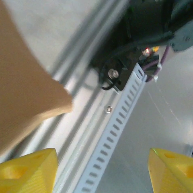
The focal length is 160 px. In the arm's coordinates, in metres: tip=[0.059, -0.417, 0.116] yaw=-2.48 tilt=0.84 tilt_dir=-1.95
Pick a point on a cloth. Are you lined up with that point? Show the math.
Cloth: pixel (7, 80)
Where the gripper would land, going straight down: (37, 127)
Error right in the image ~ -0.026 m
Error up in the image ~ 0.047 m
Image right, in the arm's axes = (cos(yaw), sin(yaw)) = (cos(-2.48), sin(-2.48)) = (-0.789, -0.614)
Image up, in the arm's axes = (-sin(yaw), cos(yaw)) = (0.614, -0.789)
Move = error right * image right + error up * image up = -0.026 * (-0.789, -0.614) + 0.047 * (0.614, -0.789) = (0.049, -0.021) m
Target = tip + move = (0.059, -0.417) + (0.049, -0.021) = (0.108, -0.438) m
Length of the move = sqrt(0.049**2 + (-0.021)**2) = 0.053 m
Lined up (within 0.02 m)? 0.053 >= 0.02, so no
